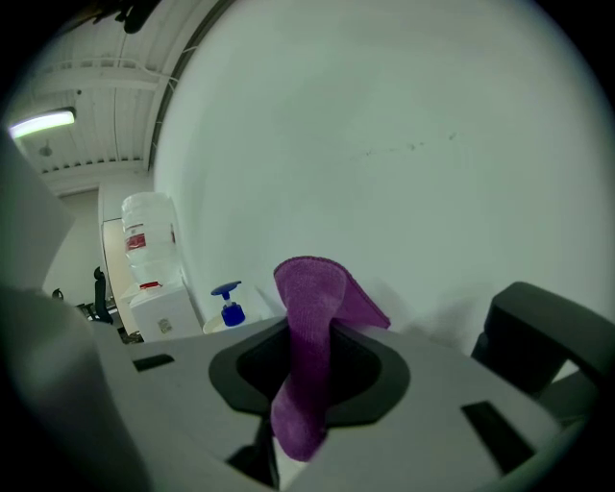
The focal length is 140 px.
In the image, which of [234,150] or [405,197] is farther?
[234,150]

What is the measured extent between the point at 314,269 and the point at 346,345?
52mm

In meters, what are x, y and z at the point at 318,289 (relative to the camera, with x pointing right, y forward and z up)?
(0.006, 0.094, -0.029)

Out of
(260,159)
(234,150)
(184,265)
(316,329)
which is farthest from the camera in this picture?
(184,265)

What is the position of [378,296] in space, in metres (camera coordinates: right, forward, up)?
(0.061, 0.117, -0.045)

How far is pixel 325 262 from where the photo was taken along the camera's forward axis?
0.330 ft

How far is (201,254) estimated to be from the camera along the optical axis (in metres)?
0.35

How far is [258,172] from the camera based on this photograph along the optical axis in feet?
0.56

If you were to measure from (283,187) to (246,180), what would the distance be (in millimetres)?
75

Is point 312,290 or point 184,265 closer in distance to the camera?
point 312,290

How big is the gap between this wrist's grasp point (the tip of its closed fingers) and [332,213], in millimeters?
89

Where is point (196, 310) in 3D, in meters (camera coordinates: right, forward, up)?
(-0.552, 0.572, -0.321)

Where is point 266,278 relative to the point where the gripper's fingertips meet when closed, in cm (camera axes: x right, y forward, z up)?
(-5.3, 9.1, 0.7)

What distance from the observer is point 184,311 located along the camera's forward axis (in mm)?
526

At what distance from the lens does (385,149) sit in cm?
9.1

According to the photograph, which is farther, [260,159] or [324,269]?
[260,159]

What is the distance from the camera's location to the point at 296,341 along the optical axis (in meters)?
0.08

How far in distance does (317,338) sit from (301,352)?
0.01m

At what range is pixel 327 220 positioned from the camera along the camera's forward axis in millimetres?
131

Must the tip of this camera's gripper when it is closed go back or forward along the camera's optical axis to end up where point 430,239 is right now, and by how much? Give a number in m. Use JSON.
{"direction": "back", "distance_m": 0.019}

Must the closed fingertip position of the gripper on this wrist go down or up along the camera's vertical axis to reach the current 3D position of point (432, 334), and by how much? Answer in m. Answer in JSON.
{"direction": "down", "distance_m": 0.026}

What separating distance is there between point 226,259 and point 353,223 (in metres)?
0.25

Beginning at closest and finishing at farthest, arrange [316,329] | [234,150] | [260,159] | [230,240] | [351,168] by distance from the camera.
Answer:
[316,329]
[351,168]
[260,159]
[234,150]
[230,240]

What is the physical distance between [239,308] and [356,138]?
24.2cm

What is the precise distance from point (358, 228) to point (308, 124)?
11.4cm

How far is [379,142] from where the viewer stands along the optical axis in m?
0.09

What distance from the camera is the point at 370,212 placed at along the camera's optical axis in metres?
0.11
